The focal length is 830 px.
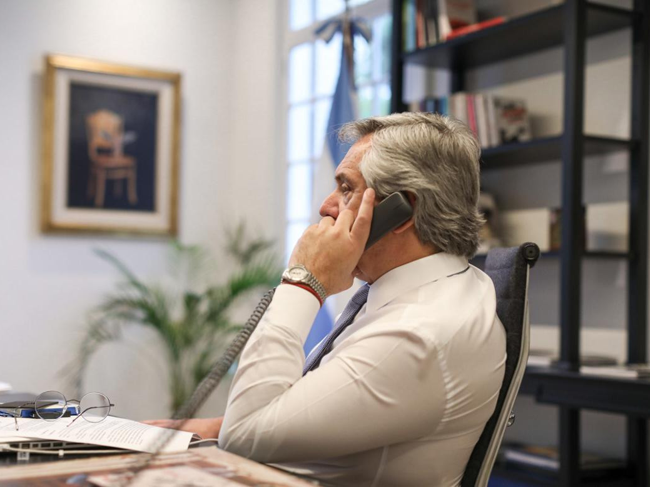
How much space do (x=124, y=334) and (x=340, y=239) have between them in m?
3.78

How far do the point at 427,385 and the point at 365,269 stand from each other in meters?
0.33

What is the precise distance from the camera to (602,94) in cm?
312

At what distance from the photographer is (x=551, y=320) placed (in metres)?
3.33

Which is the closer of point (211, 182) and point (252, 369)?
point (252, 369)

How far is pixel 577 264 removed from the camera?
2810 mm

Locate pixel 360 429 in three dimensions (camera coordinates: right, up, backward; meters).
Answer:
(0.05, -0.28, -1.25)

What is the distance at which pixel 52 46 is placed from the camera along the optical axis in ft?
15.7

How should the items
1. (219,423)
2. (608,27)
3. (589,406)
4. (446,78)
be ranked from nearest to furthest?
(219,423)
(589,406)
(608,27)
(446,78)

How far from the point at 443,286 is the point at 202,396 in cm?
50

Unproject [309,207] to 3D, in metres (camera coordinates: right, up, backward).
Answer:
(-0.09, 0.21, -4.82)

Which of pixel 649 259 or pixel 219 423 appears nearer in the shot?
pixel 219 423

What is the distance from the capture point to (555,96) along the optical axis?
3303mm

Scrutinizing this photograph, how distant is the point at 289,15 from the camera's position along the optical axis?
5054 millimetres

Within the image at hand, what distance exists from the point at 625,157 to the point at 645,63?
0.34 meters

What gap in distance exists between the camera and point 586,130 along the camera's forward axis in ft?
10.4

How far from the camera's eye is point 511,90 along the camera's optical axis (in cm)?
353

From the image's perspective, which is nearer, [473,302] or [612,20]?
[473,302]

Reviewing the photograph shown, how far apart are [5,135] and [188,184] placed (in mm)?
1132

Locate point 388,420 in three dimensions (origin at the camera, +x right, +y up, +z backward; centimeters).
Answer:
(10, -27, -126)

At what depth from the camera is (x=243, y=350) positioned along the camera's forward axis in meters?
1.34

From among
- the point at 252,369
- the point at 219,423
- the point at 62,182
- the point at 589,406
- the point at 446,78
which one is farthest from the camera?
the point at 62,182

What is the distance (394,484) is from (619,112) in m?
2.17
